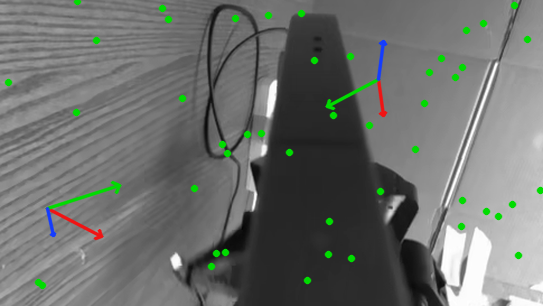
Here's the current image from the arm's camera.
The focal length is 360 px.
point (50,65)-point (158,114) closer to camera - point (50,65)
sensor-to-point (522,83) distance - 31 inches
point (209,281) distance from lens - 12 inches
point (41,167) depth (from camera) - 9 inches
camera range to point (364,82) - 35 inches
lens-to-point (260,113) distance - 24 inches
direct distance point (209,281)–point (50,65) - 8 inches
